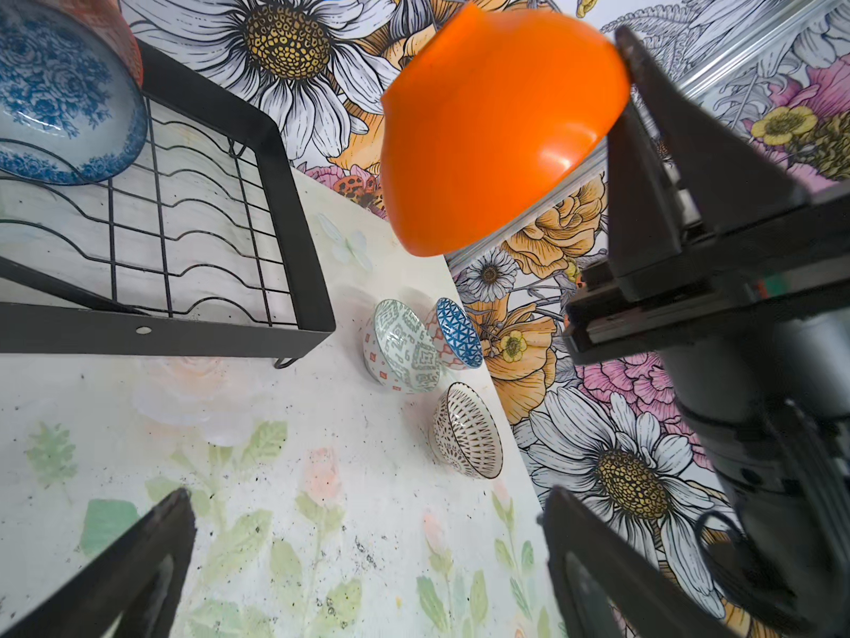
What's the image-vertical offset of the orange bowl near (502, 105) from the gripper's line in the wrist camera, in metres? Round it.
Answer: 0.09 metres up
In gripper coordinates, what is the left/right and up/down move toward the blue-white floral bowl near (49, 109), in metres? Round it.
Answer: 0.25 metres left; 0.09 metres up
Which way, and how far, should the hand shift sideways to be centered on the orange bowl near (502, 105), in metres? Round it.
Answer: 0.04 metres right
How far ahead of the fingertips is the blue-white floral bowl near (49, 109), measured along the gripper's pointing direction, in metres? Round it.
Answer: 0.25 metres
